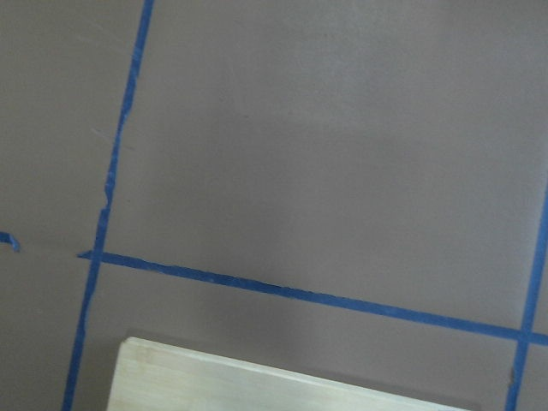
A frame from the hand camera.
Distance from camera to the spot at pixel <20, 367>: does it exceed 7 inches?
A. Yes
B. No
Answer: A
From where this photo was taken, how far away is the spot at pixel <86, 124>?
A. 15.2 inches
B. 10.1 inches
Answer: A
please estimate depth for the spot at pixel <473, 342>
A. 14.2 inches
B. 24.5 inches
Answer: A
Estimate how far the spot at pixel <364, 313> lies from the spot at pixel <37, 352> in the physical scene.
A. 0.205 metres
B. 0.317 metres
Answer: B
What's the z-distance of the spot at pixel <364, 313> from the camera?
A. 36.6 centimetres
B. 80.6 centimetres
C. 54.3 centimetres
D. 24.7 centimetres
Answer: A
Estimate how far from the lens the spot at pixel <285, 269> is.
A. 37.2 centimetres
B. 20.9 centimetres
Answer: A
